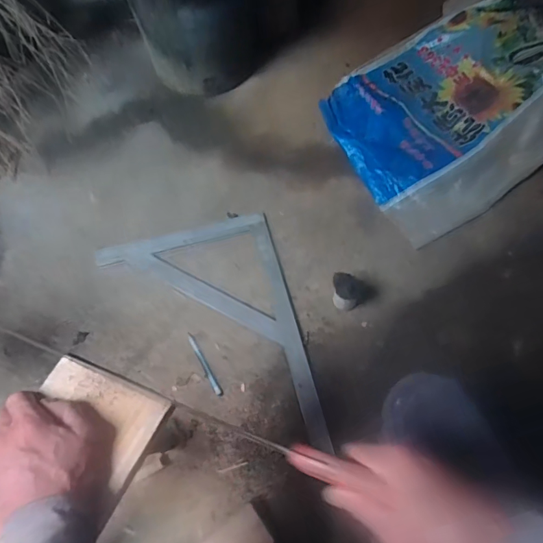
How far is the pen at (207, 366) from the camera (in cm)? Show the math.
Edge pixels: (188, 333), (221, 396)
True size across the view: about 15.0 cm
Size in pixels = sqrt((221 - 188)^2 + (396 - 333)^2) = 71 px
Focal length: about 440 px
Distance = focal length * true size / size in pixels = 440 * 15.0 / 71 = 93.0 cm
